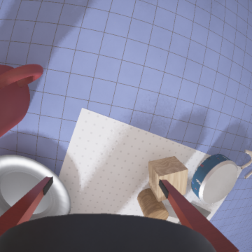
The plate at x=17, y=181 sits 212 mm from the camera.
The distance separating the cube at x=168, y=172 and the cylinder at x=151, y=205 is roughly 54 mm.
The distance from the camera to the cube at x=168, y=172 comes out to 217 mm.
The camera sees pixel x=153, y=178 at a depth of 233 mm.
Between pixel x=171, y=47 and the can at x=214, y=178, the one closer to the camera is pixel x=171, y=47.
